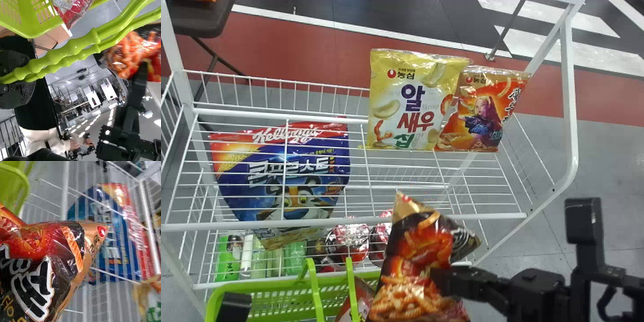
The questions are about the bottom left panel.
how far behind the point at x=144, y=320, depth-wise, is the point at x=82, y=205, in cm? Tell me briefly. By about 20.8cm.
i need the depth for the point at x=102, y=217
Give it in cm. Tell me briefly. About 52.9cm from the camera.
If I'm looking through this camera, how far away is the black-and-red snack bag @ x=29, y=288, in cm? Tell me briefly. It's roughly 14.6cm from the lens.
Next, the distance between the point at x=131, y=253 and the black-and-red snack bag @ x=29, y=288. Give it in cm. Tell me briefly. Just about 37.3cm.
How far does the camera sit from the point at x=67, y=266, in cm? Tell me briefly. I'd estimate 15.8cm.
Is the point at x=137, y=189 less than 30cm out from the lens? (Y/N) N
